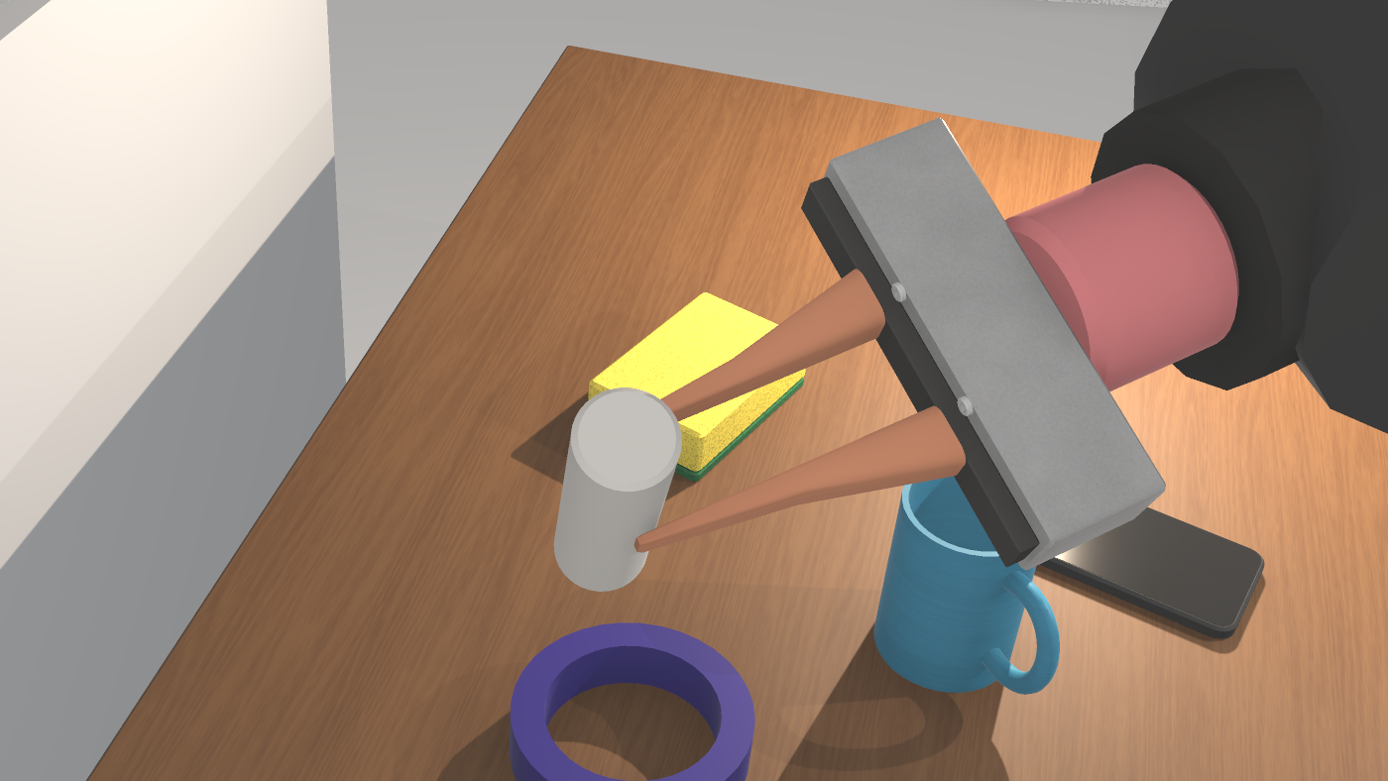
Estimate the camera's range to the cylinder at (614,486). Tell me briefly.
378 millimetres, roughly.
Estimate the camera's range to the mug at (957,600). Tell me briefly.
765 millimetres, roughly.
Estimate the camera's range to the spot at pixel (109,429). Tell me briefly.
1106 millimetres, roughly.
